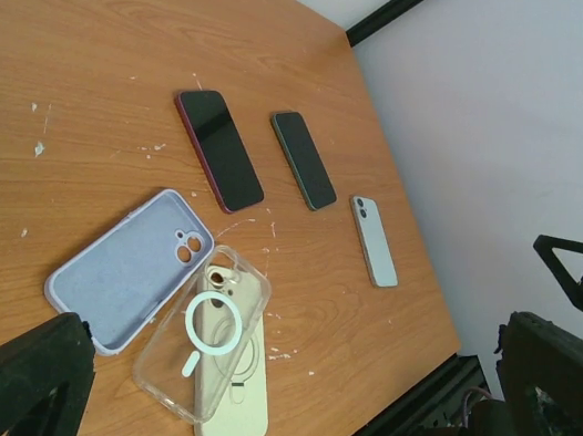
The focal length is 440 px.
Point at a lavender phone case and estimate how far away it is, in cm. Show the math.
Position in the image: (133, 268)
Endpoints: (102, 236), (166, 302)
Span in pixels = √((166 − 102)² + (302 − 236)²) = 92 px
Actual span ≈ 7.7 cm
Distance from the camera = focal length × actual span / span in pixels = 440 × 7.7 / 92 = 36.8 cm
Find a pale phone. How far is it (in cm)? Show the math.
Position in the image: (374, 239)
Endpoints: (360, 196), (386, 287)
Span in pixels = √((386 − 360)² + (287 − 196)²) = 95 px
Actual span ≈ 14.6 cm
Distance from the camera = focal length × actual span / span in pixels = 440 × 14.6 / 95 = 67.6 cm
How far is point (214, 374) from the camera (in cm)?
37.0
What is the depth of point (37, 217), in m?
0.321
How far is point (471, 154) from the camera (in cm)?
83.3
